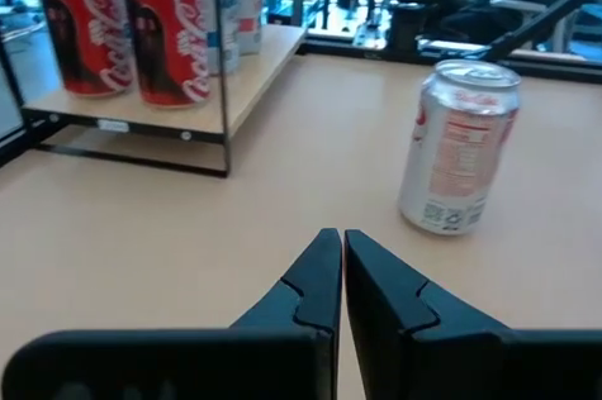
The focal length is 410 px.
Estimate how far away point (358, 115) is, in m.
0.515
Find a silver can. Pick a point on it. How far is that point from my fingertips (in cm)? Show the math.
Where the fingertips would meet: at (341, 248), depth ≈ 11.0 cm
Silver can: at (459, 146), depth ≈ 27.6 cm
Ahead = object depth - fingertip depth = 27.6 - 11.0 = 16.6 cm
Right of the fingertips ≈ 9.5 cm
Down from the fingertips ≈ -3.9 cm
Distance = √(ahead² + right² + down²) = √(16.6² + 9.5² + (-3.9)²) = 19.5 cm
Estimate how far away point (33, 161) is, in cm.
38.6
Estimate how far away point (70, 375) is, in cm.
3.6
